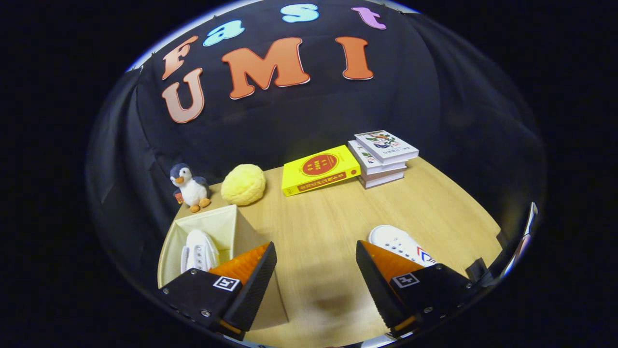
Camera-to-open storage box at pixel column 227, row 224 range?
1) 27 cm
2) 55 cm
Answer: 1
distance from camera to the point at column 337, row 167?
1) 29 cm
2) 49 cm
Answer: 2
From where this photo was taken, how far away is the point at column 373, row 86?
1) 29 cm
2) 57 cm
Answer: 2
